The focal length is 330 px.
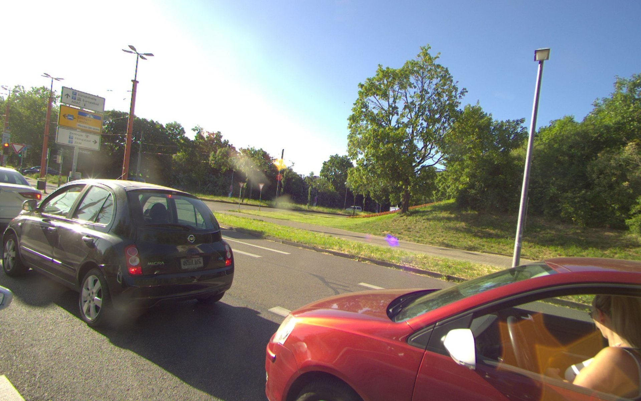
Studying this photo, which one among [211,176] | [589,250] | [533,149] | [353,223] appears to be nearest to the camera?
[533,149]

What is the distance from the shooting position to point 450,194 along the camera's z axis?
50074 millimetres

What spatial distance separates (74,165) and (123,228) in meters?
76.3

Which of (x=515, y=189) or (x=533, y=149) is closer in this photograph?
(x=533, y=149)

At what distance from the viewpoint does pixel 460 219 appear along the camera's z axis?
20404 mm

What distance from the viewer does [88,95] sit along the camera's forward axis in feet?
66.3

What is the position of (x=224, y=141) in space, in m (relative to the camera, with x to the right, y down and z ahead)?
(-22.99, -15.39, 77.89)

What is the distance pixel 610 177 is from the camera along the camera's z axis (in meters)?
16.6

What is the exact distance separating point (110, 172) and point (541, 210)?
230 feet

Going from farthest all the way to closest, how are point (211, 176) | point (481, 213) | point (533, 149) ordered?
point (211, 176)
point (481, 213)
point (533, 149)

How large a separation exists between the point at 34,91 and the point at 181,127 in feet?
96.9

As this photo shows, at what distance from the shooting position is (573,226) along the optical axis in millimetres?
16899

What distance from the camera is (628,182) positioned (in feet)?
53.2

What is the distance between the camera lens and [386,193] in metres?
41.1

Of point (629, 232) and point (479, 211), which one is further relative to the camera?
point (479, 211)

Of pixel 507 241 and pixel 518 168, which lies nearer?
pixel 507 241

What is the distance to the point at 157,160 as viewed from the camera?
63609 millimetres

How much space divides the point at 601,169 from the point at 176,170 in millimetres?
72895

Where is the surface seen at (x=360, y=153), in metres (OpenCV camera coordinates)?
(3.03, -4.26, 26.21)

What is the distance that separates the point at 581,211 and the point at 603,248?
272 centimetres

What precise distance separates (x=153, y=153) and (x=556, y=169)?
6355 centimetres

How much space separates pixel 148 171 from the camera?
6998cm

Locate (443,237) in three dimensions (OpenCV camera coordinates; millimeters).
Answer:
(6771, 1473, 18356)
